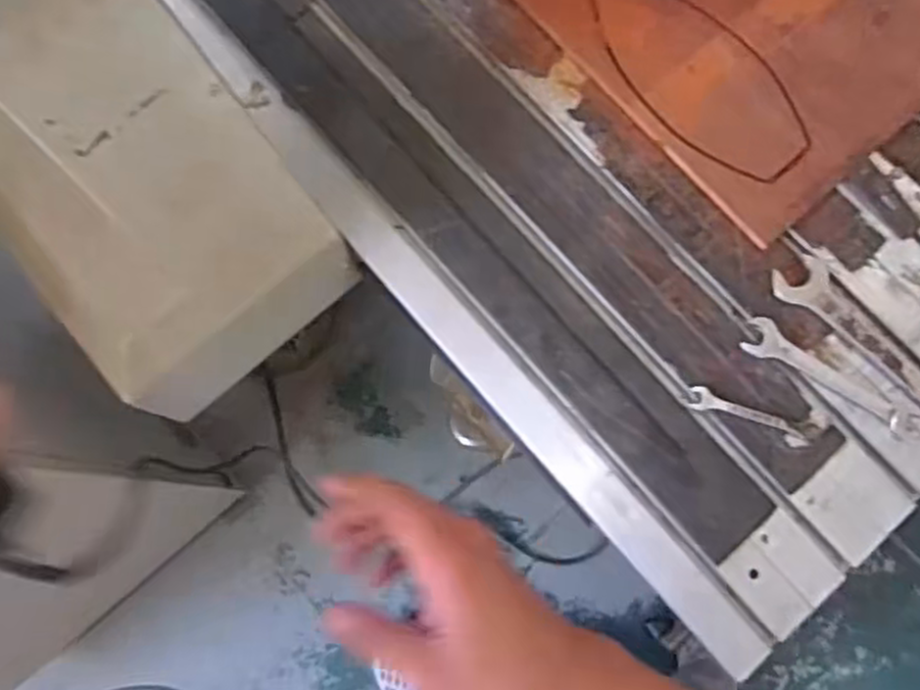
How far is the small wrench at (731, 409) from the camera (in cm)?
76.6
